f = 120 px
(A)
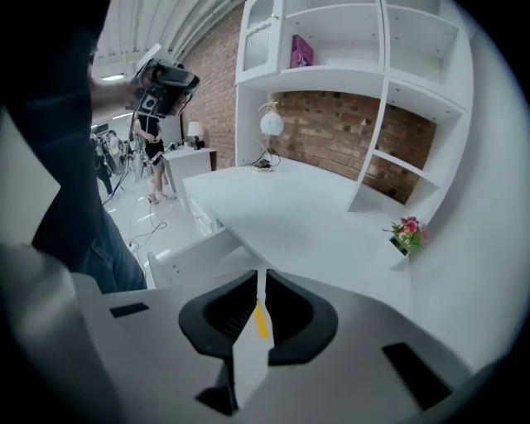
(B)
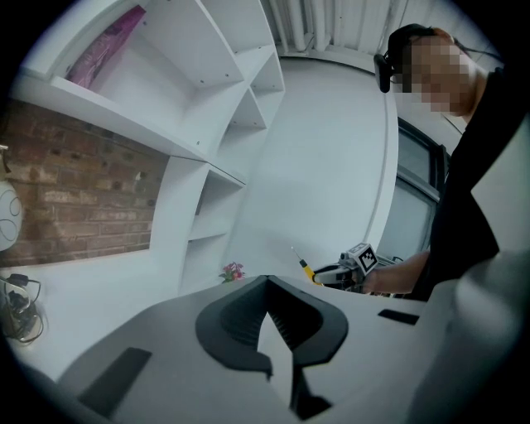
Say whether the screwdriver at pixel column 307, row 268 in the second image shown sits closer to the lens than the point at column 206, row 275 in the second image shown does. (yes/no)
Yes.

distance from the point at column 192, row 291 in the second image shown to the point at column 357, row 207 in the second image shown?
95.9 cm

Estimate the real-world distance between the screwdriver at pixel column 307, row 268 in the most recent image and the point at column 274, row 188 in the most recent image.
Straight line: 55.1 cm.

